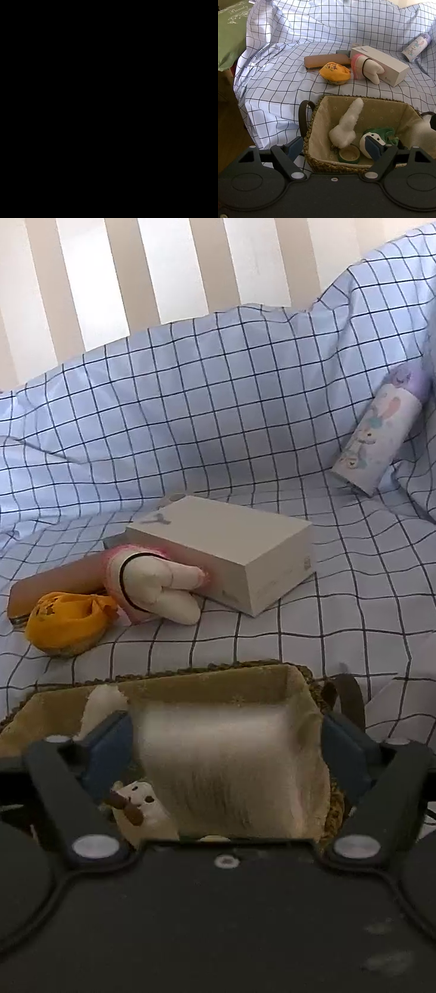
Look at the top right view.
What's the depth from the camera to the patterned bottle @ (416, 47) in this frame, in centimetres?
Approximately 39.8 centimetres.
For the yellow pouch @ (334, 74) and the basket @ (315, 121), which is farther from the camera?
The yellow pouch is the more distant one.
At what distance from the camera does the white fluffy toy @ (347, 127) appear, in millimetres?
Depth: 240 millimetres.
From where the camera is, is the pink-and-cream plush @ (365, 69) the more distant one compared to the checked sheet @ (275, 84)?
nope
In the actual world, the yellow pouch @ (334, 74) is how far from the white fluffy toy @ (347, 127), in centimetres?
Close to 12.6 centimetres.
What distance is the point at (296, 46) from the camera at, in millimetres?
Depth: 492 millimetres.
